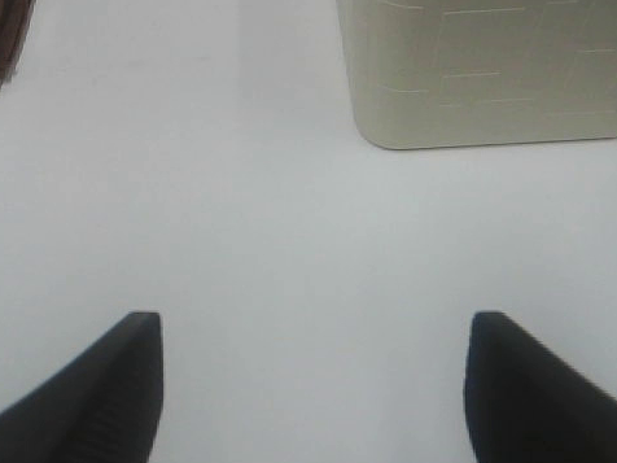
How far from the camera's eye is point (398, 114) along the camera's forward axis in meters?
0.431

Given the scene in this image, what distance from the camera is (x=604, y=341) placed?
38.3 centimetres

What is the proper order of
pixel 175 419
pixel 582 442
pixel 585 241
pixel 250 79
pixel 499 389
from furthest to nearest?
1. pixel 250 79
2. pixel 585 241
3. pixel 175 419
4. pixel 499 389
5. pixel 582 442

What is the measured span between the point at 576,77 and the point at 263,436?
0.951 ft

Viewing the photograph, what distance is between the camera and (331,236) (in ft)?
1.397

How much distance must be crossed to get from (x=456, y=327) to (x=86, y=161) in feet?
0.918

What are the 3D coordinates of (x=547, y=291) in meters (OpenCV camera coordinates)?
(0.147, 0.036, 0.401)

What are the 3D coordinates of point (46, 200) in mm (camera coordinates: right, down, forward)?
(-179, -22, 446)

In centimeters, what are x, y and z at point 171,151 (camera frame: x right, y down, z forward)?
(-9.9, -5.8, 47.0)

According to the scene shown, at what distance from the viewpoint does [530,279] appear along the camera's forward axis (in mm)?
406

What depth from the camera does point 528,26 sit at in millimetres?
371

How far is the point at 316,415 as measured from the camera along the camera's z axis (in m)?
0.361

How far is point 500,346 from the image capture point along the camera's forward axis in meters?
0.104

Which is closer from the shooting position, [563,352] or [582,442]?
[582,442]

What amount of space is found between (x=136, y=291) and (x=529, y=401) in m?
0.340

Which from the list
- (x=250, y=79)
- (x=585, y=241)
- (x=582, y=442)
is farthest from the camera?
(x=250, y=79)

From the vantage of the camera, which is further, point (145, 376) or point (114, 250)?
point (114, 250)

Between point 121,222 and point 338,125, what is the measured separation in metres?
0.172

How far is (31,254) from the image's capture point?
42.1cm

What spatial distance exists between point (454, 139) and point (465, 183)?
33mm

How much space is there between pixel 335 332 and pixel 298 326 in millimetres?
22

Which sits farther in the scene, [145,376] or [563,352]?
[563,352]

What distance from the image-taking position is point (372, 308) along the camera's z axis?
39.6 cm
